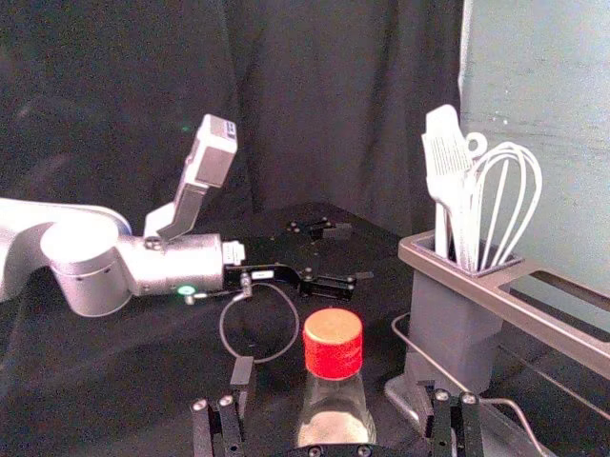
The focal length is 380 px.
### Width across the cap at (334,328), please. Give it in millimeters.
28 mm

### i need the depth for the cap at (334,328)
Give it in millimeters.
185 mm

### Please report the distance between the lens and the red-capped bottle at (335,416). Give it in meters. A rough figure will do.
0.19 m

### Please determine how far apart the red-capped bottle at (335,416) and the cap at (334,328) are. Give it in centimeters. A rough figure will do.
5 cm

